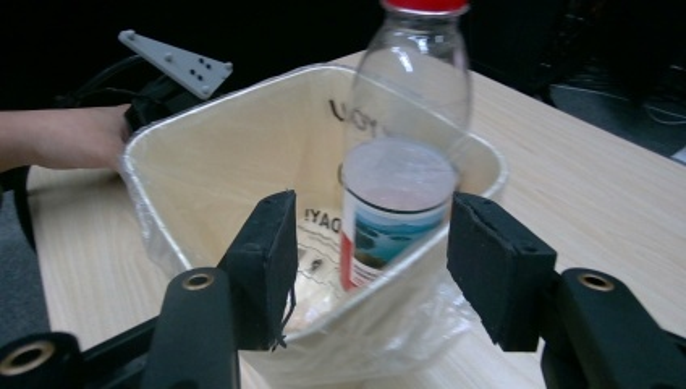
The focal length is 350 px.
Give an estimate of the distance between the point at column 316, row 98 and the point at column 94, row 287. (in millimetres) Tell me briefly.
roughly 240 mm
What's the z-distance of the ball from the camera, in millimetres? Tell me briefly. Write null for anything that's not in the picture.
null
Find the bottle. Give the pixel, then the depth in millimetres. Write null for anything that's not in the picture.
column 410, row 174, 159 mm
